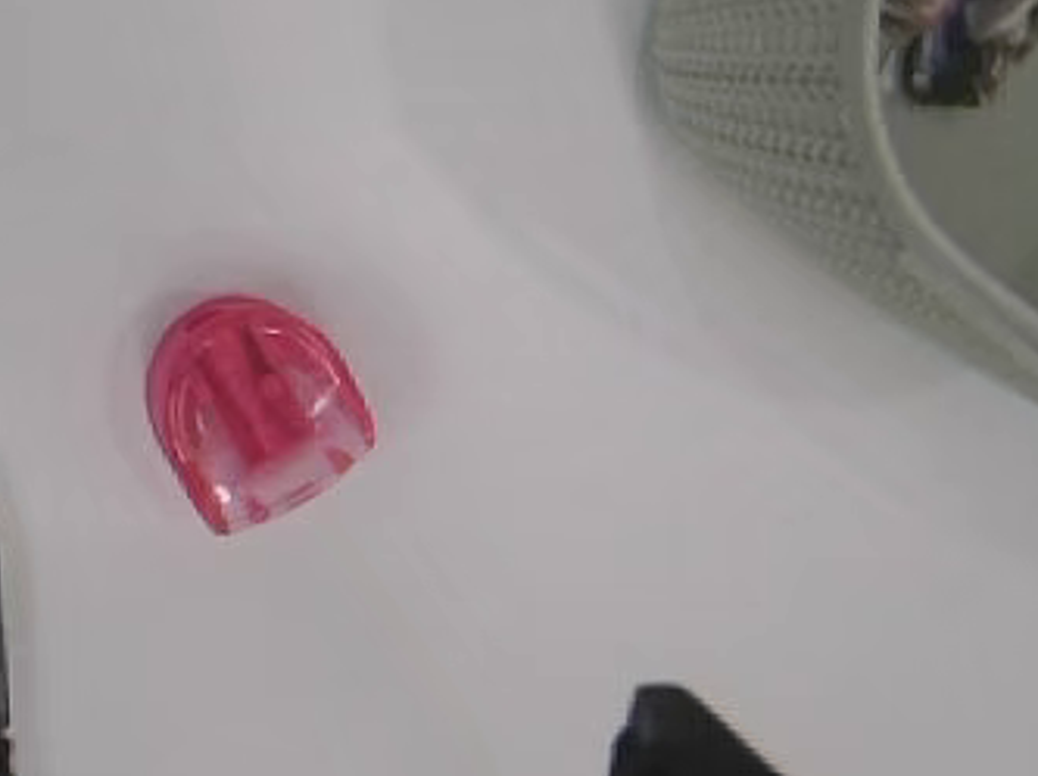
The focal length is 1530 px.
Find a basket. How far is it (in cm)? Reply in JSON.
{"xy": [787, 73], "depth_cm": 22.9}
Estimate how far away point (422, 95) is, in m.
0.289
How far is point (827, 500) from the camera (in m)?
0.331
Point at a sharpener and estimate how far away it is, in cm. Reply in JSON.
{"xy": [257, 409], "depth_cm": 27.7}
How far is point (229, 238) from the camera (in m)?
0.285
